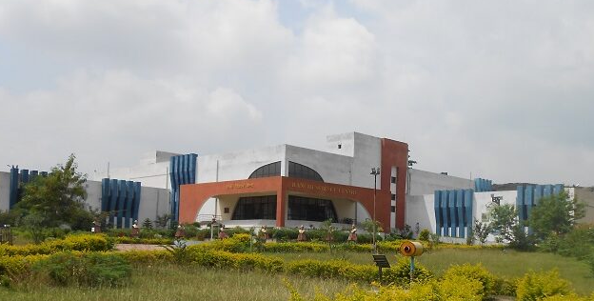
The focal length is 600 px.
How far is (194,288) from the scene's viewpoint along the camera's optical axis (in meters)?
10.4

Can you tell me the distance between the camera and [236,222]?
4433 centimetres

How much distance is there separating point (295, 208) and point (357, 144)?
27.8ft

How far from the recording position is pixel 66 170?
28.4 metres

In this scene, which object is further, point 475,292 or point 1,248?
point 1,248

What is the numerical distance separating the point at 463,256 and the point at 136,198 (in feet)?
121

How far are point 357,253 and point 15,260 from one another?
1586cm

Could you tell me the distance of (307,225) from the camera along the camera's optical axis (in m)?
44.2

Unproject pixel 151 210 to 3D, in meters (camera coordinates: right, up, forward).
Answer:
(-13.45, -5.52, 55.54)

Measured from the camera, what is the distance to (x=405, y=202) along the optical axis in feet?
182

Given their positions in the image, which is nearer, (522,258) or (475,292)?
(475,292)

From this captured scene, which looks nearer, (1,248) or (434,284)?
(434,284)

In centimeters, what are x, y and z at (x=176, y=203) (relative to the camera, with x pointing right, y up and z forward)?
(-1118, -492, 5571)

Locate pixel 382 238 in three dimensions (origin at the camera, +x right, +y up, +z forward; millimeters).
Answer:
(5510, -5708, 38992)

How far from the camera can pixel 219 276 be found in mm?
12879

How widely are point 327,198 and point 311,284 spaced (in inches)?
1391

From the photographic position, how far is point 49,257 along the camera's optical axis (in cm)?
1098

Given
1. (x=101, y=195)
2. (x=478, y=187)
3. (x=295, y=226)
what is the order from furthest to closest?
(x=478, y=187) → (x=101, y=195) → (x=295, y=226)

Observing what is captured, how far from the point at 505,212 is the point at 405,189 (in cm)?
1521

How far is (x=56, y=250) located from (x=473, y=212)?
4265cm

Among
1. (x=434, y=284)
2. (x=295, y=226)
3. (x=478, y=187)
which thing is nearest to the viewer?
(x=434, y=284)

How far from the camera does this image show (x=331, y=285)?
39.6 ft

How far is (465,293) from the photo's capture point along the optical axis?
7924 millimetres
